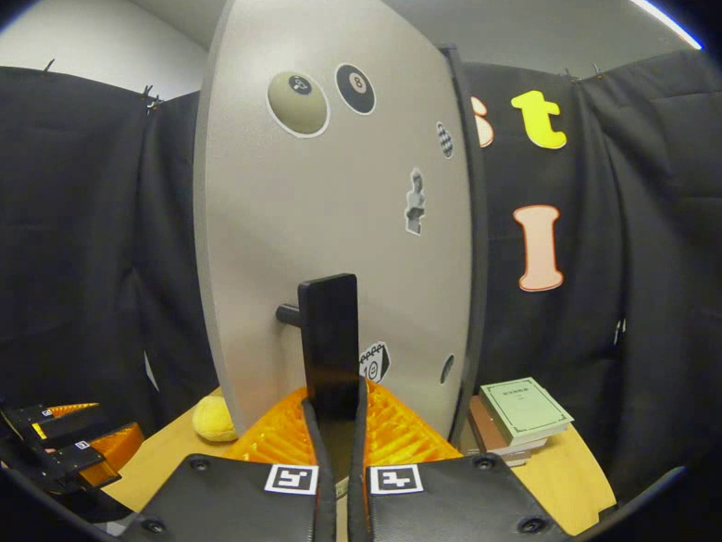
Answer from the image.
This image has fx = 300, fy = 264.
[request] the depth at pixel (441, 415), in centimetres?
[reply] Roughly 36.9 centimetres
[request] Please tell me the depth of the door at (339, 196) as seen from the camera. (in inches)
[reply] Roughly 6.4 inches
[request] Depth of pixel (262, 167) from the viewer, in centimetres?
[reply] Roughly 12.1 centimetres
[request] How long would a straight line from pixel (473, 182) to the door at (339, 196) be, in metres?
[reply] Roughly 0.261 metres
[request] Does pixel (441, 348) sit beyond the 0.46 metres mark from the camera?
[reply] Nope
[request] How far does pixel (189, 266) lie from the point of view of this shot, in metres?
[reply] Roughly 0.941 metres
